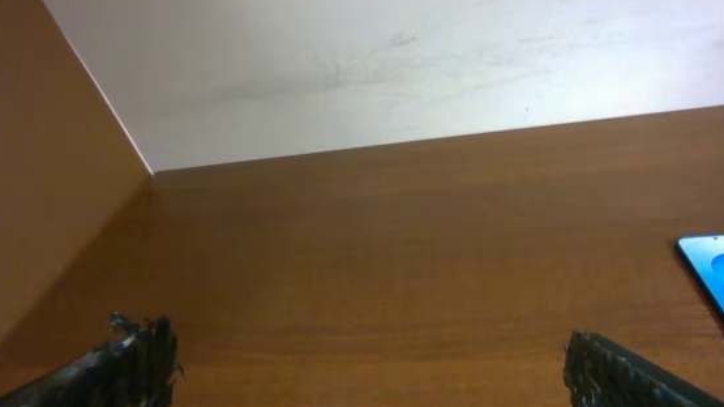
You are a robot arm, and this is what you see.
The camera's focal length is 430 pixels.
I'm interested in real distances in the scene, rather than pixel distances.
Quick check: how far is the spot at (x=275, y=231) from the spot at (x=474, y=91)?

approx. 379 millimeters

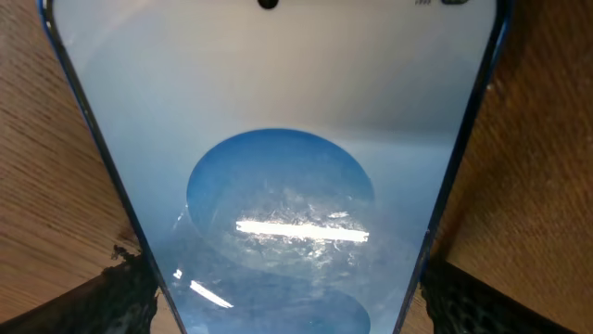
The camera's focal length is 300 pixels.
Quick check: how far is the spot at (x=176, y=168) from the spot at (x=184, y=27)?

approx. 32 millimeters

